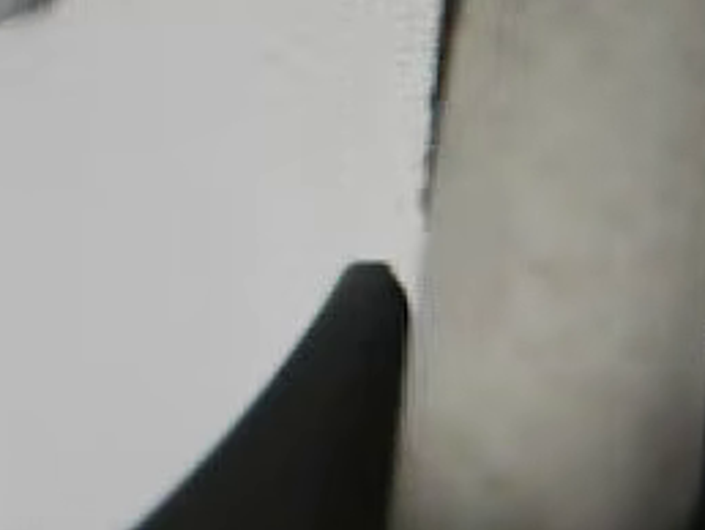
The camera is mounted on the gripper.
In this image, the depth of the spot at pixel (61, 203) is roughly 10.0 in.
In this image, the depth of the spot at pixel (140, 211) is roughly 9.8 in.
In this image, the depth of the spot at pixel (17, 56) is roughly 9.4 in.
